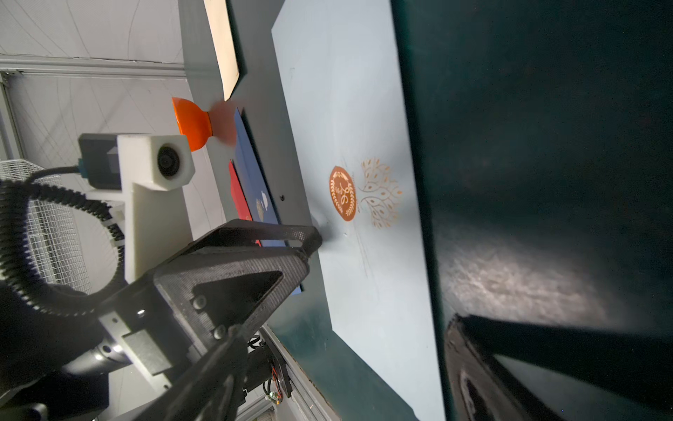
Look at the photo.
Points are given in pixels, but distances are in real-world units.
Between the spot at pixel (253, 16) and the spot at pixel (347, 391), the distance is 30 centimeters.
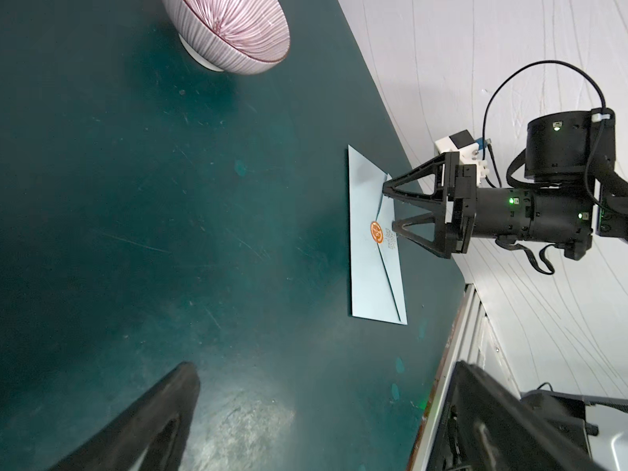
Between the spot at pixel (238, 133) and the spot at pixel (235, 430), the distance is 22 centimeters.
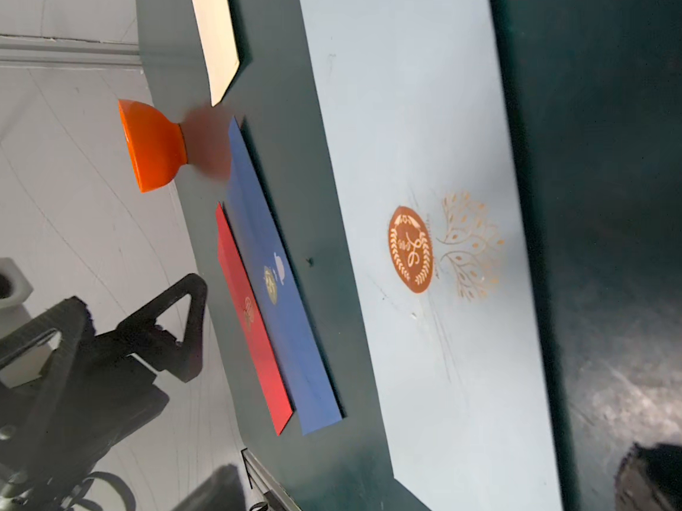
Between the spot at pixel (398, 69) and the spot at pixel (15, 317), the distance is 24 centimeters.
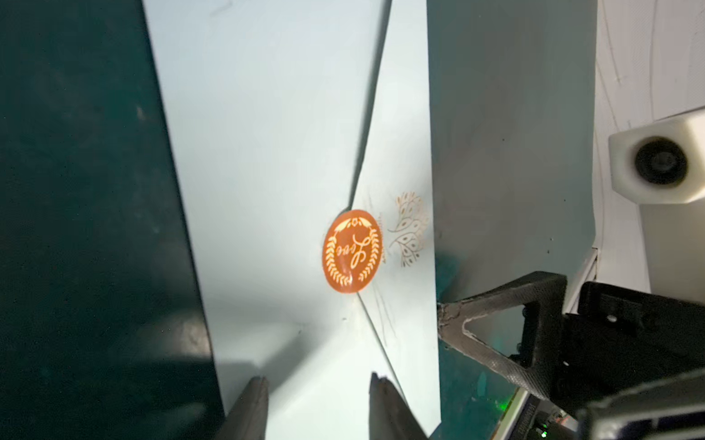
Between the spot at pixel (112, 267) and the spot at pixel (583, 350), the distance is 22 centimeters.
